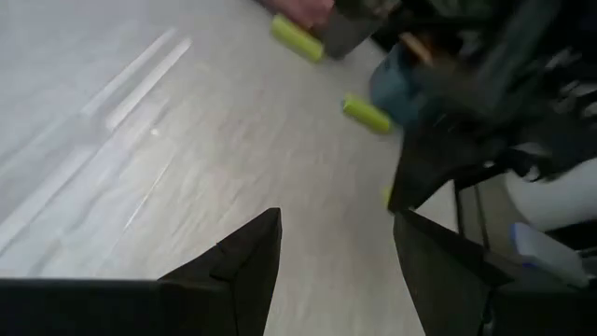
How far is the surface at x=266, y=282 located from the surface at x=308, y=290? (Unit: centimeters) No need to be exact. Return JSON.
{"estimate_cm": 19}
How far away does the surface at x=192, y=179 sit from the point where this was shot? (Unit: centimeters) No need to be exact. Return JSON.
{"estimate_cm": 24}
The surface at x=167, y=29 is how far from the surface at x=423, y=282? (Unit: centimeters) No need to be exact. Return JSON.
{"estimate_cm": 32}
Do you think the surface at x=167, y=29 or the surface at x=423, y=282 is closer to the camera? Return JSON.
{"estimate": "surface at x=423, y=282"}
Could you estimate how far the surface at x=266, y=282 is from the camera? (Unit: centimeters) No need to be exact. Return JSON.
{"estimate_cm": 8}
